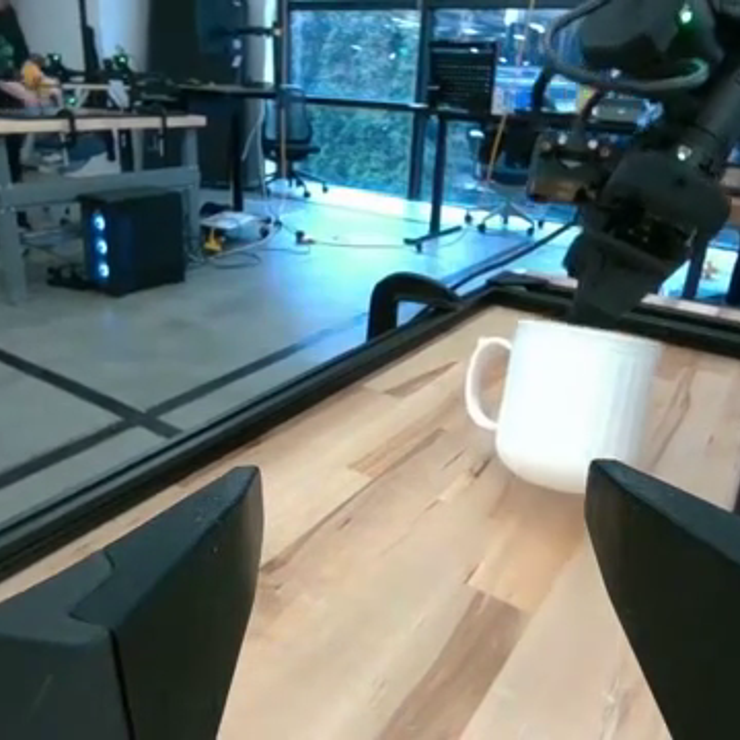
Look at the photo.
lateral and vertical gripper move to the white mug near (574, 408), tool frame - Right by 112 millimeters, down by 92 millimeters.
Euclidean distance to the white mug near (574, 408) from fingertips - 295 millimeters.
